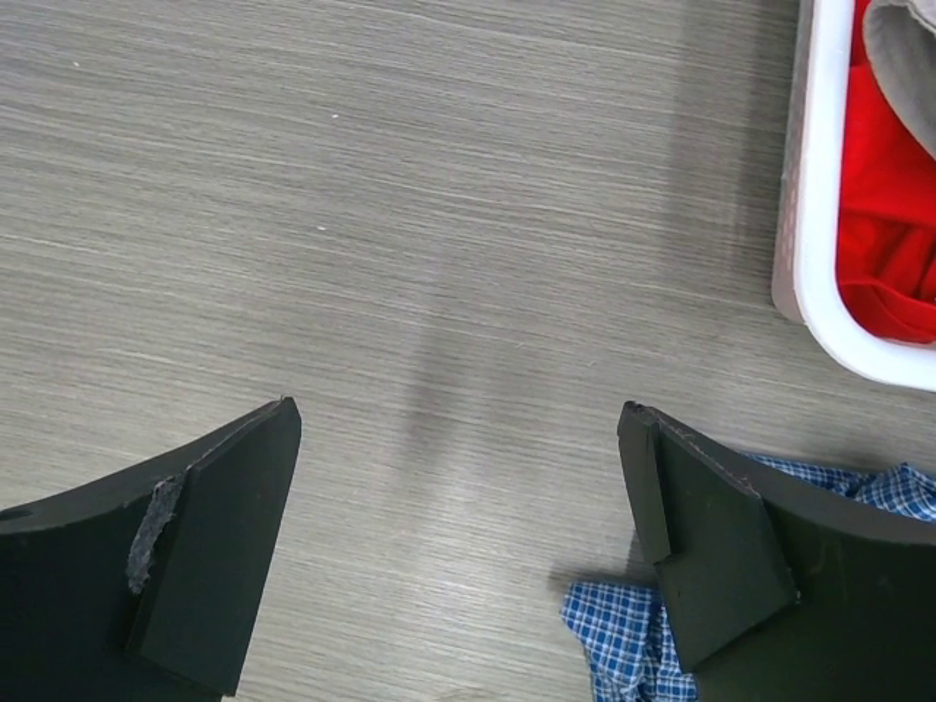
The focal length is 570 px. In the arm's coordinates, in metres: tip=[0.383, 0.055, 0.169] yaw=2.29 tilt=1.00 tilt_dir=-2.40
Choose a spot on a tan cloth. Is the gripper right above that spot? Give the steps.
Tan cloth: at (898, 25)
Spot straight below the gripper: (475, 422)
Gap right in the image ≈ 0.149 m
Gap up in the image ≈ 0.138 m
Image right, in the arm's axes = (cos(yaw), sin(yaw)) = (cos(2.29), sin(2.29)) = (-0.659, 0.752)
Image up, in the arm's axes = (-sin(yaw), cos(yaw)) = (-0.752, -0.659)
Move = gap right × image right + gap up × image up = 0.149 × (-0.659, 0.752) + 0.138 × (-0.752, -0.659) = (-0.202, 0.021) m
New position = tip + move = (0.383, 0.055) + (-0.202, 0.021) = (0.181, 0.076) m
Length of the move = √((-0.202)² + 0.021²) = 0.203 m
Lined up (within 0.02 m)? 0.203 ≥ 0.02, so no
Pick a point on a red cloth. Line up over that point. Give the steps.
Red cloth: at (892, 152)
Spot straight below the gripper: (475, 422)
Gap right in the image ≈ 0.169 m
Gap up in the image ≈ 0.109 m
Image right, in the arm's axes = (cos(yaw), sin(yaw)) = (cos(2.29), sin(2.29)) = (-0.659, 0.752)
Image up, in the arm's axes = (-sin(yaw), cos(yaw)) = (-0.752, -0.659)
Move = gap right × image right + gap up × image up = 0.169 × (-0.659, 0.752) + 0.109 × (-0.752, -0.659) = (-0.193, 0.055) m
New position = tip + move = (0.383, 0.055) + (-0.193, 0.055) = (0.190, 0.110) m
Length of the move = √((-0.193)² + 0.055²) = 0.201 m
Lined up before moving (within 0.02 m)? 0.201 ≥ 0.02, so no
